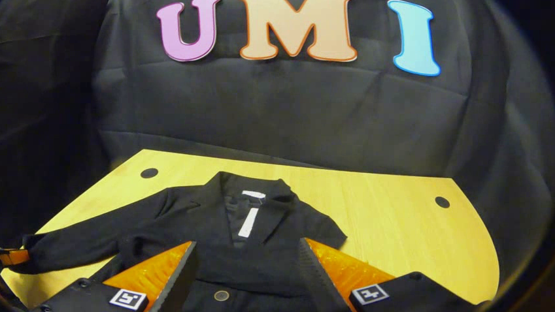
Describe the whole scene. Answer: A dark jacket with a white tag at its collar is spread on a light wooden table, one sleeve stretched out to the left. Two orange gripper fingers with black-and-white square markers reach in from the bottom. Black cloth hangs behind the table, with the colourful letters U, M and I at the top.
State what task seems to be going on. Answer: A gripper seems to be handling a jacket on a table, perhaps to fold it.
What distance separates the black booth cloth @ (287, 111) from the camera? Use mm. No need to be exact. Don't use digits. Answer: Six hundred eighty-two millimetres.
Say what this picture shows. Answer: A dark jacket lies on a light wooden table in front of a black cloth backdrop, with orange gripper fingers in the foreground.
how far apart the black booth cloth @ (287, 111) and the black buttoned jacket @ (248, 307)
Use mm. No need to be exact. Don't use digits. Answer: Six hundred ten millimetres.
